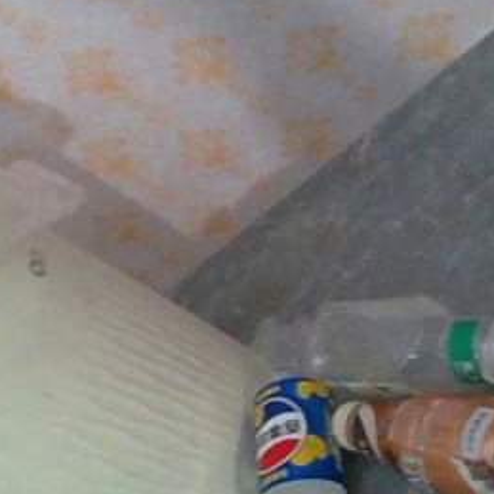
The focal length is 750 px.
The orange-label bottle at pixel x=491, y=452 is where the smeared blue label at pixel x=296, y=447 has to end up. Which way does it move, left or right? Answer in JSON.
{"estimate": "right"}
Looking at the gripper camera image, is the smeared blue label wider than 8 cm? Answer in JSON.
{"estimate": false}
